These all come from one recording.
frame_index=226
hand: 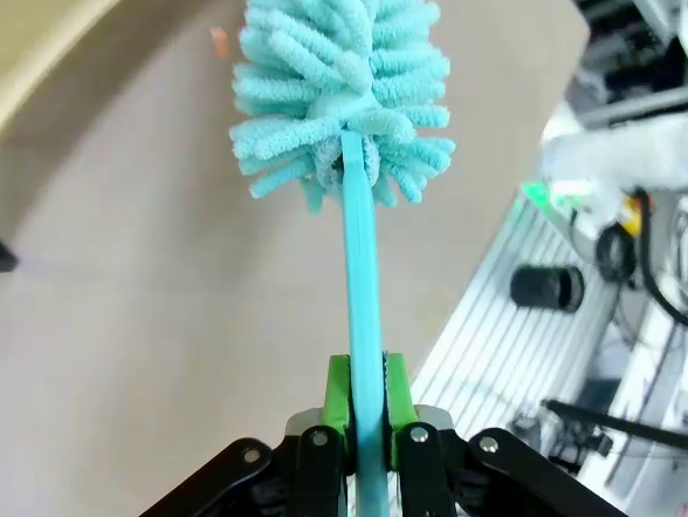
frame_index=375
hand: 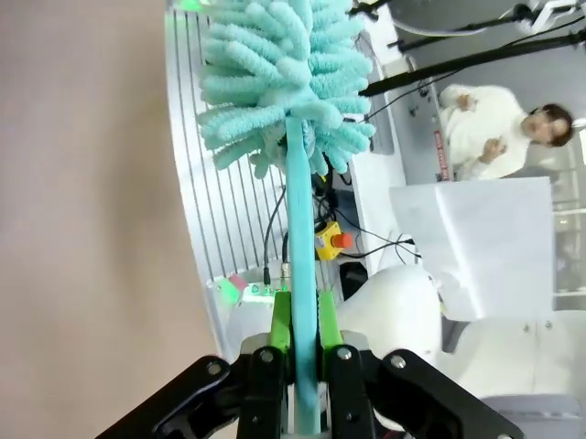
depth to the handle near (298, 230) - 5.2 inches
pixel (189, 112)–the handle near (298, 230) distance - 22.3 inches
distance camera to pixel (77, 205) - 12.8 inches
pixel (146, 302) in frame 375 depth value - 15.0 inches
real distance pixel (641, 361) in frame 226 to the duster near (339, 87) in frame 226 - 34.4 inches
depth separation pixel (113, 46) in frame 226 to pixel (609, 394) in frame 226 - 15.5 inches
